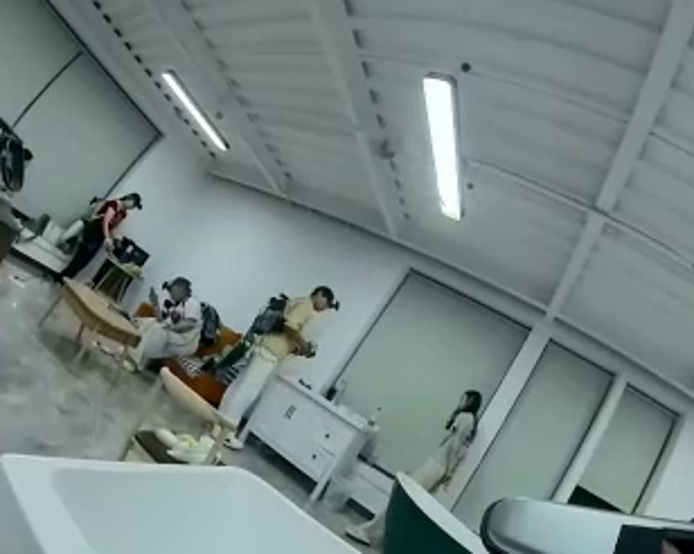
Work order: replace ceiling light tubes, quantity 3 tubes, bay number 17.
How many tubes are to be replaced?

The work order calls for 3 tubes.

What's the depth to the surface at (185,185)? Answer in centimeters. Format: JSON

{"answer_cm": 571}

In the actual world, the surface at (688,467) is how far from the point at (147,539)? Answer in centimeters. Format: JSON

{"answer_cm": 405}

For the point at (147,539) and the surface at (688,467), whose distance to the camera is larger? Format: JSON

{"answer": "surface at (688,467)"}

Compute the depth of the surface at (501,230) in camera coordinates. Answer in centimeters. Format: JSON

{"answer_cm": 304}

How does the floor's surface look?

Mottled grey, like marble

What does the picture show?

A tilted view of a room with several people, one seated and others standing, among wooden furniture and a white cabinet under bright ceiling lights.

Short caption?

People in a white-walled room

